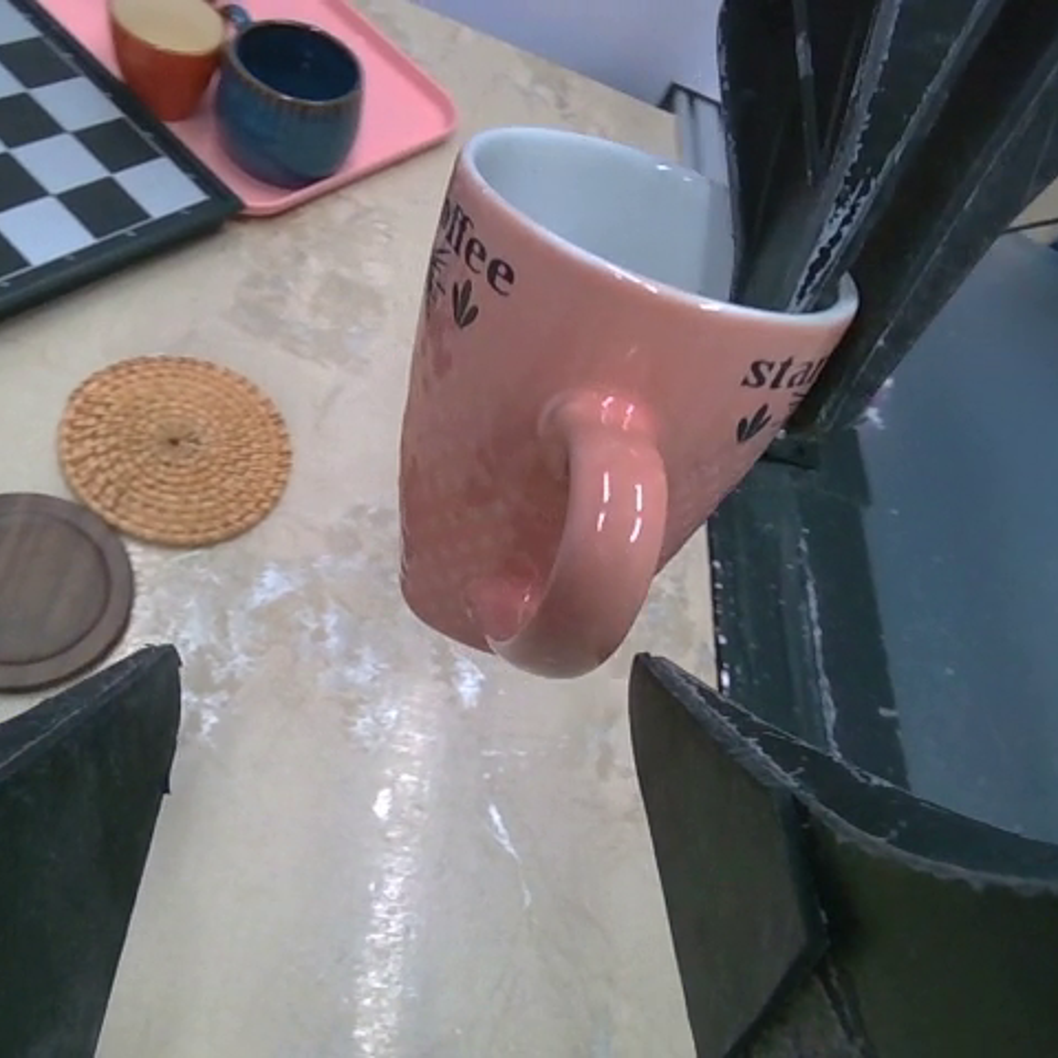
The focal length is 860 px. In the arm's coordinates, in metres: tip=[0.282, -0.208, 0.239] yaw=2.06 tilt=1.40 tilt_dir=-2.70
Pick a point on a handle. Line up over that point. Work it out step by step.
Handle: pixel (580, 519)
Spot straight below the gripper: (258, 889)
Gap right in the image ≈ 0.010 m
Gap up in the image ≈ 0.002 m
Image right, in the arm's axes = (cos(yaw), sin(yaw)) = (cos(2.06), sin(2.06)) = (-0.470, 0.883)
Image up, in the arm's axes = (-sin(yaw), cos(yaw)) = (-0.883, -0.470)
Move = gap right × image right + gap up × image up = 0.010 × (-0.470, 0.883) + 0.002 × (-0.883, -0.470) = (-0.006, 0.008) m
Target = tip + move = (0.282, -0.208) + (-0.006, 0.008) = (0.276, -0.200) m
Length of the move = √((-0.006)² + 0.008²) = 0.010 m
Lined up before moving (within 0.02 m)? 0.010 < 0.02, so yes
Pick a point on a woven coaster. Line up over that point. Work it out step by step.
Woven coaster: pixel (175, 448)
Spot straight below the gripper: (258, 889)
Gap right in the image ≈ -0.061 m
Gap up in the image ≈ 0.191 m
Image right, in the arm's axes = (cos(yaw), sin(yaw)) = (cos(2.06), sin(2.06)) = (-0.470, 0.883)
Image up, in the arm's axes = (-sin(yaw), cos(yaw)) = (-0.883, -0.470)
Move = gap right × image right + gap up × image up = -0.061 × (-0.470, 0.883) + 0.191 × (-0.883, -0.470) = (-0.140, -0.144) m
Target = tip + move = (0.282, -0.208) + (-0.140, -0.144) = (0.142, -0.352) m
Length of the move = √((-0.140)² + (-0.144)²) = 0.201 m
Lined up before moving (within 0.02 m)? 0.201 ≥ 0.02, so no
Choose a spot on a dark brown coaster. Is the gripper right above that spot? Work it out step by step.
Dark brown coaster: pixel (12, 589)
Spot straight below the gripper: (258, 889)
Gap right in the image ≈ -0.114 m
Gap up in the image ≈ 0.108 m
Image right, in the arm's axes = (cos(yaw), sin(yaw)) = (cos(2.06), sin(2.06)) = (-0.470, 0.883)
Image up, in the arm's axes = (-sin(yaw), cos(yaw)) = (-0.883, -0.470)
Move = gap right × image right + gap up × image up = -0.114 × (-0.470, 0.883) + 0.108 × (-0.883, -0.470) = (-0.042, -0.151) m
Target = tip + move = (0.282, -0.208) + (-0.042, -0.151) = (0.240, -0.359) m
Length of the move = √((-0.042)² + (-0.151)²) = 0.157 m
Lined up (within 0.02 m)? 0.157 ≥ 0.02, so no
